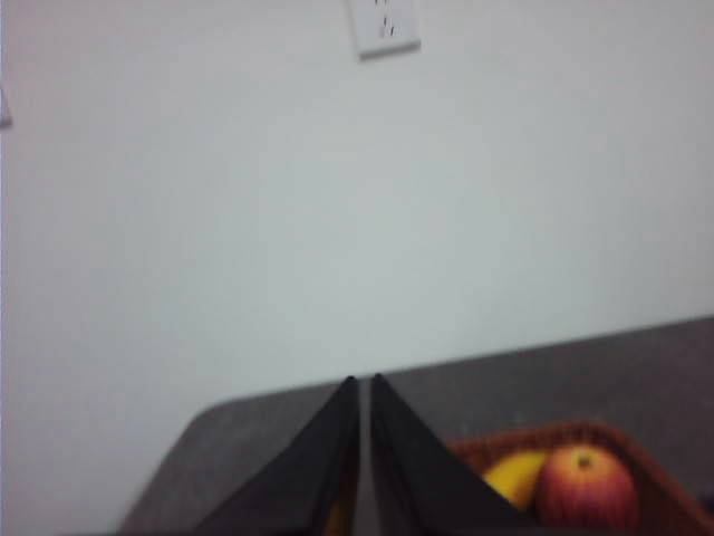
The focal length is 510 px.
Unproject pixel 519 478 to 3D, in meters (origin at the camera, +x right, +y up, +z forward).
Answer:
(0.121, -0.164, 0.399)

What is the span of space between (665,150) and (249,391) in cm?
71.0

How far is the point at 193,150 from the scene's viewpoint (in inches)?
28.18

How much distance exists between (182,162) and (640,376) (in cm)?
67.2

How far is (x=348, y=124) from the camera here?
71.6 centimetres

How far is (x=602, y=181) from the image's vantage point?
2.427ft

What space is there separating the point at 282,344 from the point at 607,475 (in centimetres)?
50.7

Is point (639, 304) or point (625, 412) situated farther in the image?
point (639, 304)

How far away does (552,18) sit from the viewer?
2.286 ft

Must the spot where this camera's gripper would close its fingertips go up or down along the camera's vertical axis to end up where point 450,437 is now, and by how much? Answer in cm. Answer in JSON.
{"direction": "down", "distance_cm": 16.0}

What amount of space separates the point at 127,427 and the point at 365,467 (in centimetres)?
43.6

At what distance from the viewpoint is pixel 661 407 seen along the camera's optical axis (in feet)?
1.852

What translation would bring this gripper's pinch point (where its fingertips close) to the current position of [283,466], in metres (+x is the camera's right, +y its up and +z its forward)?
(-0.014, -0.002, -0.041)

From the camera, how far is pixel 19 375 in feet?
2.512

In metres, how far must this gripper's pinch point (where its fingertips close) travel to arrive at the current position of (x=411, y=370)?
0.664

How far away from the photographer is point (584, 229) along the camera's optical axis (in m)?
0.751

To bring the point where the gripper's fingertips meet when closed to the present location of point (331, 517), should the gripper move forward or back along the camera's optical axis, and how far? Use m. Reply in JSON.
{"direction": "back", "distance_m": 0.040}

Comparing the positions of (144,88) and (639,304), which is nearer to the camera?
(144,88)

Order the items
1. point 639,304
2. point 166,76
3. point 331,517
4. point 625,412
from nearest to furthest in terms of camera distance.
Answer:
1. point 331,517
2. point 625,412
3. point 166,76
4. point 639,304

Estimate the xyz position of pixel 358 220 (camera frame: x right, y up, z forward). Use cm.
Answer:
(-1.0, 7.1, 74.1)

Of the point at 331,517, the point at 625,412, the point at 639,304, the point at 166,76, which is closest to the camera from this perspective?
the point at 331,517

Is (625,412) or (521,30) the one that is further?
(521,30)

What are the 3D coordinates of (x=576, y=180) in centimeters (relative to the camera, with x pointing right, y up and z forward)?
(30.6, 12.8, 73.8)

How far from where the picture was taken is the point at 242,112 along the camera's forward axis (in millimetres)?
708

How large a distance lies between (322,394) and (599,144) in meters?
0.537

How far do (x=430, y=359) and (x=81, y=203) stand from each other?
1.823 feet

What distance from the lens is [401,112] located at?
71.5 cm
